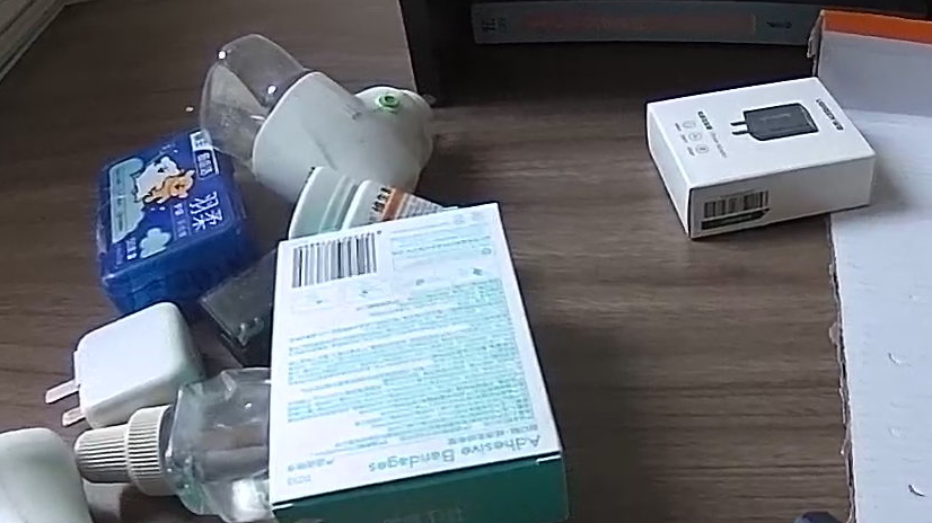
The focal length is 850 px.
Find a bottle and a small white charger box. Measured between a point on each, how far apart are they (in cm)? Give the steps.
Bottle: at (322, 124), depth ~ 29.0 cm
Small white charger box: at (762, 167), depth ~ 29.5 cm
Offset in the image plane ~ 15.9 cm
Depth offset = 29.5 - 29.0 = 0.5 cm
Total distance = sqrt(offset in the image plane**2 + depth offset**2) = sqrt(15.9**2 + 0.5**2) = 15.9 cm
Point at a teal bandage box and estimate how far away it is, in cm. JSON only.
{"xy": [404, 371], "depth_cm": 20.7}
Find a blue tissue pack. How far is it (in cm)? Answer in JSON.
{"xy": [175, 224], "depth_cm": 28.7}
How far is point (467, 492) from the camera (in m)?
0.188
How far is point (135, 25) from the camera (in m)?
0.508
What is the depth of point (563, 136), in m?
0.362
